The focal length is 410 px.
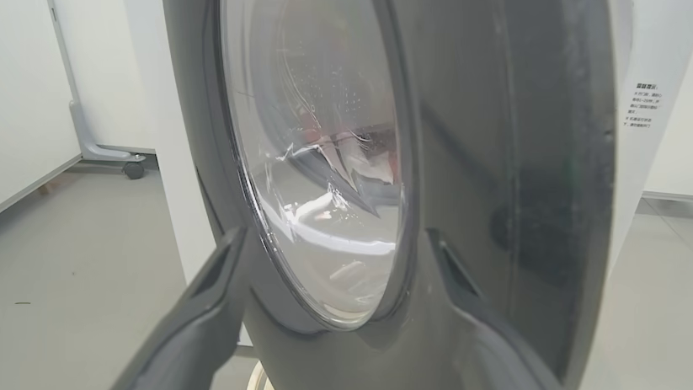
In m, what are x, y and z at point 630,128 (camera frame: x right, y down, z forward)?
(0.301, -0.070, 0.430)

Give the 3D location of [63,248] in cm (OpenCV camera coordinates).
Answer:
(-66.6, 12.6, 95.0)

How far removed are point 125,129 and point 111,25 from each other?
0.293 metres

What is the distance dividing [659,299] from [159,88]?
0.997m

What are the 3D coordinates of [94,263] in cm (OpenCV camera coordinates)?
(-56.0, 15.3, 90.1)

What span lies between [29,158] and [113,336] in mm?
622

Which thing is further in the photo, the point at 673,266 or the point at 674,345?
the point at 673,266

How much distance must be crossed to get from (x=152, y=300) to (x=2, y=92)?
636 millimetres

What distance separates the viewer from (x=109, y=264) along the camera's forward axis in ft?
2.960

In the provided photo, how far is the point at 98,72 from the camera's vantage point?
1.134 m

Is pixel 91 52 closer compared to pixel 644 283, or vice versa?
pixel 644 283

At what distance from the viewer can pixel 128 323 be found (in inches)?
29.26

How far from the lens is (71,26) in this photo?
3.530ft

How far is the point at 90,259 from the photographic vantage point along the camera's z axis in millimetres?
912

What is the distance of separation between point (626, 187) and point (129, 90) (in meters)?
1.195

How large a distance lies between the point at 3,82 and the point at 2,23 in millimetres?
135

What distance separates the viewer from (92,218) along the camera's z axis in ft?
3.511

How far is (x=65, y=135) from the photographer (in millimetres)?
1150

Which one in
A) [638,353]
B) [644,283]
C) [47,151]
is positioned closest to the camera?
[638,353]

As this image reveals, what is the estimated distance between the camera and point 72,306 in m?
0.780

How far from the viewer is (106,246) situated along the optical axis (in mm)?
961

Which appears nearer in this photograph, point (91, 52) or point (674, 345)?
point (674, 345)

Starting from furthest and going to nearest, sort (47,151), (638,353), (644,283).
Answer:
(47,151) > (644,283) > (638,353)
